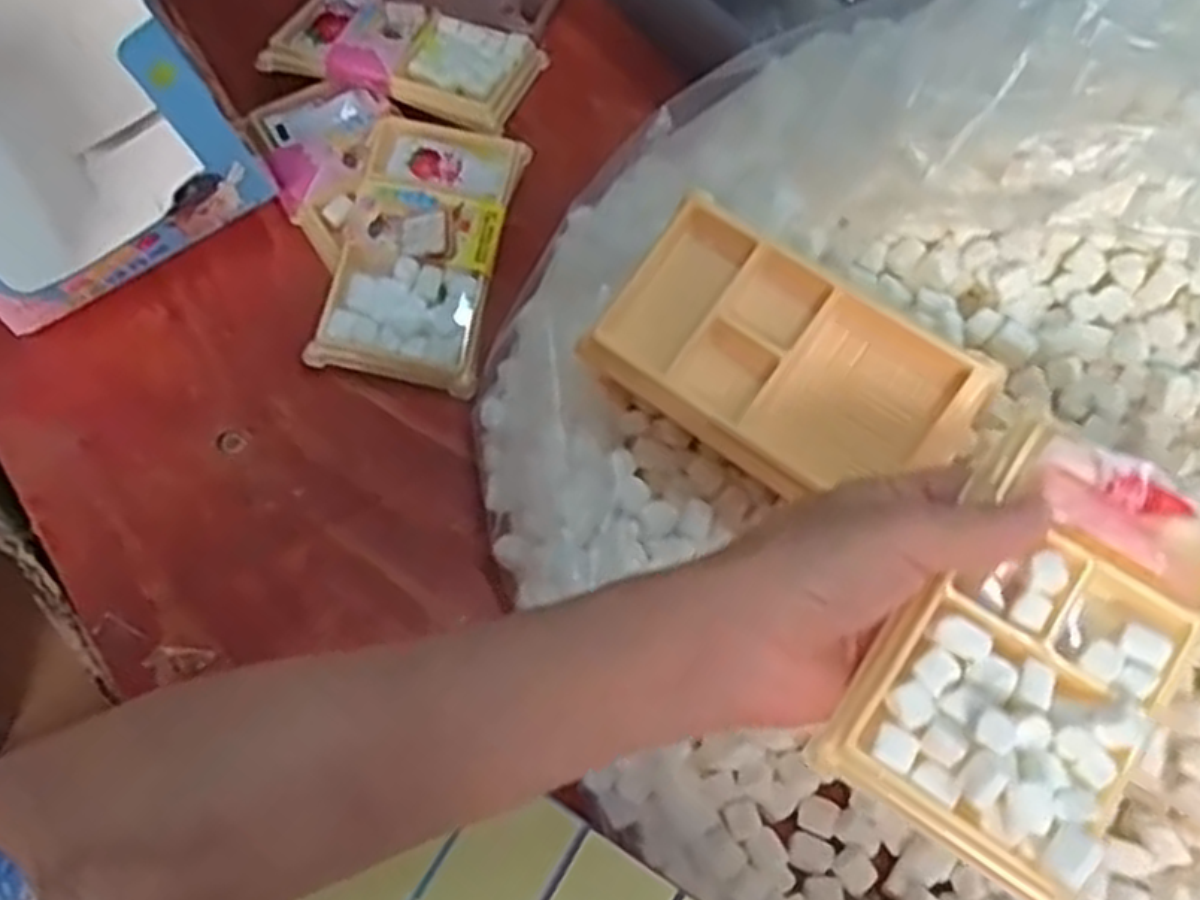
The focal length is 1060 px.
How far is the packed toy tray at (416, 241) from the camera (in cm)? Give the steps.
Edge pixels: (434, 124), (373, 375)
Real size ≈ 12.4 cm
Size in pixels = √((434 − 373)² + (375 − 124)²) = 258 px
Distance from the camera = focal length × real size / size in pixels = 1060 × 12.4 / 258 = 50.9 cm
